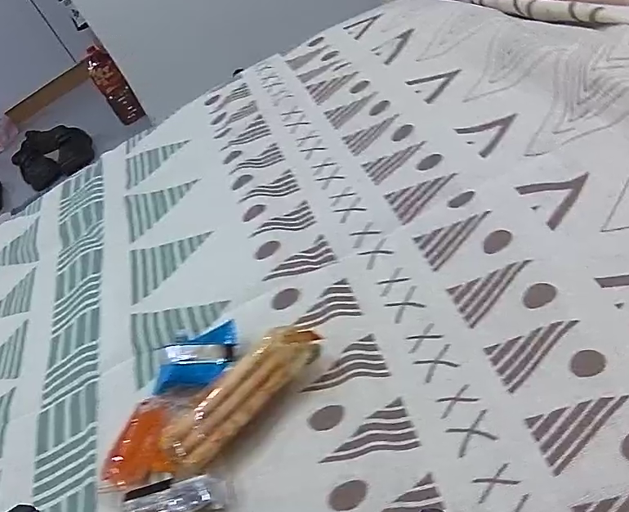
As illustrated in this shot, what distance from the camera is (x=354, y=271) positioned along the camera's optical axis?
0.343 m

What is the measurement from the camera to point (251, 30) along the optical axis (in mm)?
1473

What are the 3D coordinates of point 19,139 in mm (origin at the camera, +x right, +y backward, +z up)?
(-1177, -2262, 517)

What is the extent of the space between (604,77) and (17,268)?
0.511 metres

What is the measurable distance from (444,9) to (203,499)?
1.454 ft

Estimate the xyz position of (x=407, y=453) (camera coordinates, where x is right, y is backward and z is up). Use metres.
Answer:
(0.041, -0.247, -0.082)

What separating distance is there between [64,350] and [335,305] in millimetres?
207

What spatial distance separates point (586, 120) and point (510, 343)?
0.158 meters

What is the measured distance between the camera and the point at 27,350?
0.429m

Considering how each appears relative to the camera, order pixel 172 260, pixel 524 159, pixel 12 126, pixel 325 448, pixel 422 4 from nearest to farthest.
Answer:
pixel 325 448 < pixel 524 159 < pixel 172 260 < pixel 422 4 < pixel 12 126

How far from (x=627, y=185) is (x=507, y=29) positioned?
0.579ft

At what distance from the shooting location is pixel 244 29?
146.5 cm

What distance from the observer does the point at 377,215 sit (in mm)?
367

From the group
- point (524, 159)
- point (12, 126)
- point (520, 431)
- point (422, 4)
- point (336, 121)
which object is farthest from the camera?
point (12, 126)

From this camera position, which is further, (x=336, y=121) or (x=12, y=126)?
(x=12, y=126)

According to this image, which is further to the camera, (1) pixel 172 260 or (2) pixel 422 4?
(2) pixel 422 4

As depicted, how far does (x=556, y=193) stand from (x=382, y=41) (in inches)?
10.48

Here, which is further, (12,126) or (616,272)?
(12,126)

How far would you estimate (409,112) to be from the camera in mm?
427

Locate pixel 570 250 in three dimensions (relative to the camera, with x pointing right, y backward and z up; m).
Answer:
(0.128, -0.287, 0.007)

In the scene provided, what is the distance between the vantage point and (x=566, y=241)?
11.51 inches

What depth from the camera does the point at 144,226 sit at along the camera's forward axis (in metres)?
0.478

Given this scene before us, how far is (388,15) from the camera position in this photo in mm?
555
